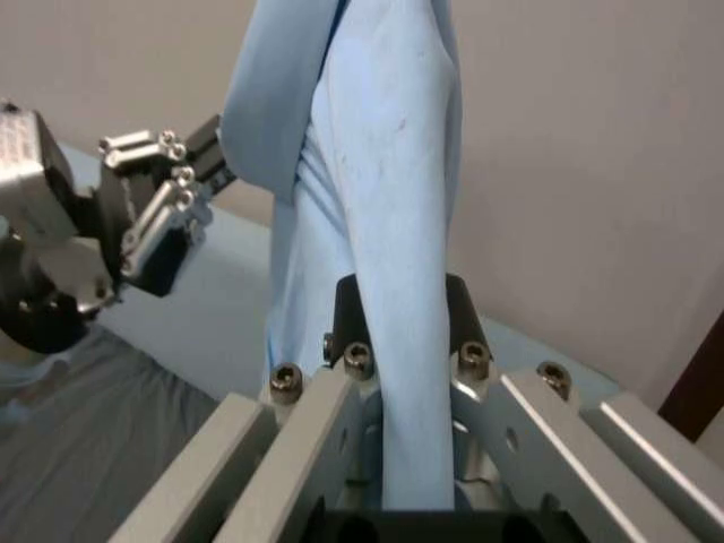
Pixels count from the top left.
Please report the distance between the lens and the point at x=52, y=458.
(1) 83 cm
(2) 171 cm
1
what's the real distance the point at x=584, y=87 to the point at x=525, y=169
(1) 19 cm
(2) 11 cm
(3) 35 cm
2
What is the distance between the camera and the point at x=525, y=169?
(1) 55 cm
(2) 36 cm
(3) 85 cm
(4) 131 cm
1
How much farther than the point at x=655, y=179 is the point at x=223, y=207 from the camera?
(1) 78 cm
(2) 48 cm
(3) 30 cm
3
